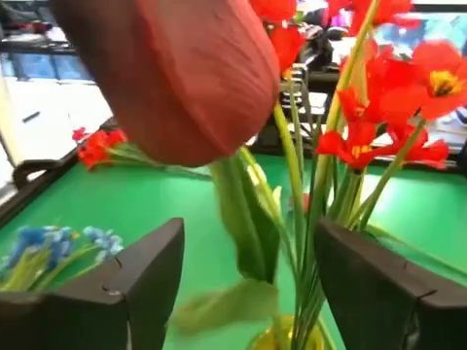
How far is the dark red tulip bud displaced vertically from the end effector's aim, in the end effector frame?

Up by 56mm

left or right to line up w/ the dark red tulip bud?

Left

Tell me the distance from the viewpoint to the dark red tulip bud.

50mm

